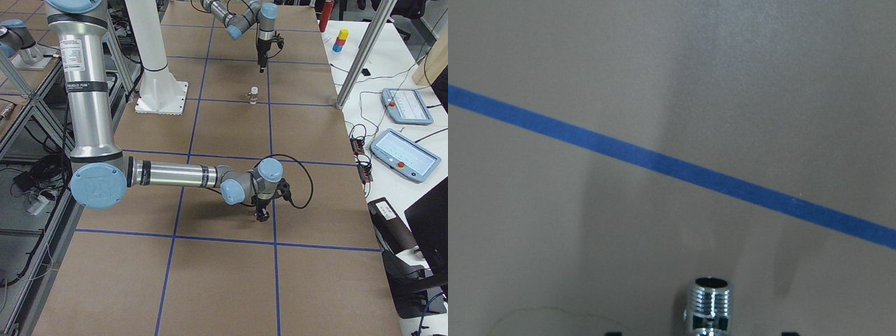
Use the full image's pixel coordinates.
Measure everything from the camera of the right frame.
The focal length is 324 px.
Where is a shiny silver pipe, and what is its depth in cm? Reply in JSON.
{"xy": [713, 304], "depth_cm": 13.8}
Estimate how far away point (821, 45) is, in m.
0.17
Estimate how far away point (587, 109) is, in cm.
16.9
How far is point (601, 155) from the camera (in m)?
0.17
